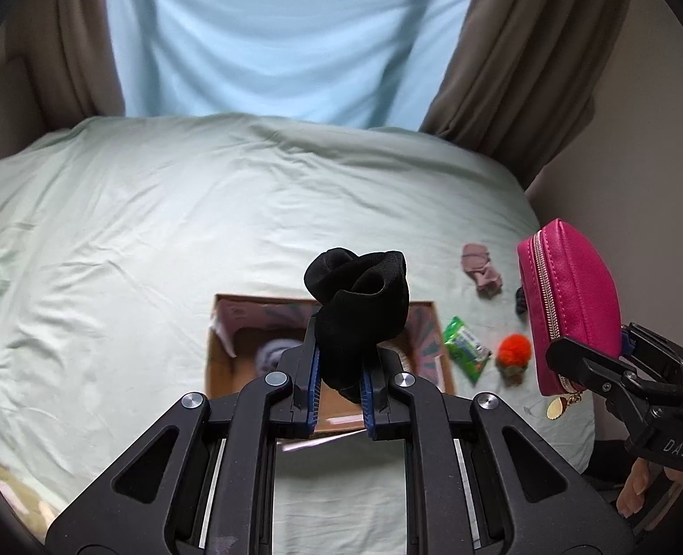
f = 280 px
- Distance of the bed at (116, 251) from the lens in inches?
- 15.5 inches
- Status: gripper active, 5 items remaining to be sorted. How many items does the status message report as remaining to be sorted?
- 5 items
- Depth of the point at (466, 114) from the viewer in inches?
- 27.0 inches
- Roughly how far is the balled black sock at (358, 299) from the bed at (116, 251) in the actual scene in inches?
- 20.9 inches
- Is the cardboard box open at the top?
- Yes, the top of the cardboard box is open.
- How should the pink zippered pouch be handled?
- Grip it gently around its body and avoid pulling on the zip or the dangling charm.
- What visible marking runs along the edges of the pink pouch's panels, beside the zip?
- A line of stitching
